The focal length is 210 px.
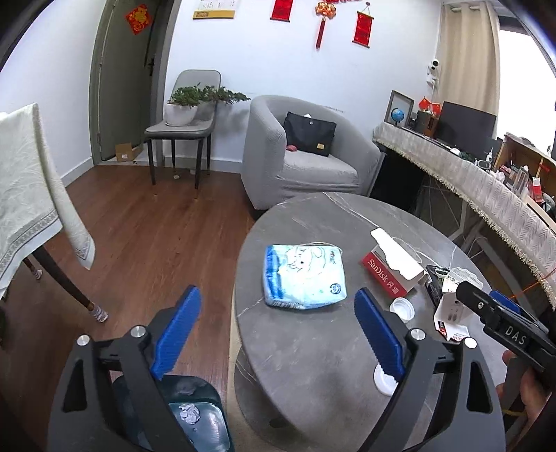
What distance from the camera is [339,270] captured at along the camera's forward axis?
0.199 m

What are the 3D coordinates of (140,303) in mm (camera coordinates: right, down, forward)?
(-507, 272, 646)

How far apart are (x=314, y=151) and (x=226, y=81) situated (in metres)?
0.831

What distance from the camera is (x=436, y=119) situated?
3.961 ft

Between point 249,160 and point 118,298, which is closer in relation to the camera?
point 118,298

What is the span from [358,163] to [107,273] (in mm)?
1409

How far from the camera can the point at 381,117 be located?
1418 mm

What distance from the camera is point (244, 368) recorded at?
451mm

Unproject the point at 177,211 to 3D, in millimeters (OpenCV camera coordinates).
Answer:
(-566, -105, 1130)

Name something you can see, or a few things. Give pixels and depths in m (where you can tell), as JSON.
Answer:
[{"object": "dark bin", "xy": [205, 421]}, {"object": "wooden floor", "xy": [146, 236], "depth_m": 0.925}]

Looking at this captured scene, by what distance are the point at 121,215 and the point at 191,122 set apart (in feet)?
2.424

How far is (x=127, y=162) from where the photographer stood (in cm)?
160.3

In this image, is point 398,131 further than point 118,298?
Yes

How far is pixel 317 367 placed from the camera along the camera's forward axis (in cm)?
14.5

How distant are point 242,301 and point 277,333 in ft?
0.142

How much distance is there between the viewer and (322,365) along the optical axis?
0.146m

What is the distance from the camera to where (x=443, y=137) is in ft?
3.908

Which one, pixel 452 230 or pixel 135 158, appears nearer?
pixel 452 230
